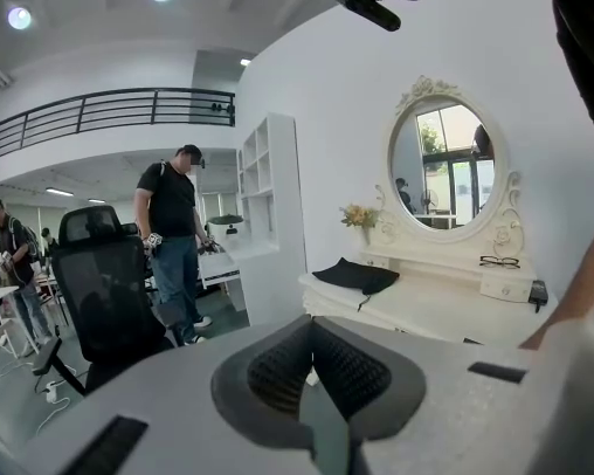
(1) Quick one: the spot at pixel (365, 174) or the spot at pixel (302, 241), which is farther out from the camera?
Solution: the spot at pixel (302, 241)
(2) Quick one: the spot at pixel (161, 108) or the spot at pixel (427, 236), which is farther out from the camera?
Solution: the spot at pixel (161, 108)
(3) Quick one: the spot at pixel (247, 117) or the spot at pixel (353, 204), which is farther out from the camera?
Solution: the spot at pixel (247, 117)
(4) the camera and the spot at pixel (327, 263) more than 60cm apart? (Y/N)
Solution: Y
(5) What distance is there between the spot at pixel (327, 263) and the spot at pixel (247, 117)? Answer in centimeters.
Solution: ~251cm
(6) Between the spot at pixel (365, 174) and the spot at pixel (302, 241), how far is it? Answer in centimeters.
Solution: ~80cm
(7) distance the spot at pixel (427, 236) and the spot at pixel (161, 108)
Answer in centimeters.
Solution: ~422cm
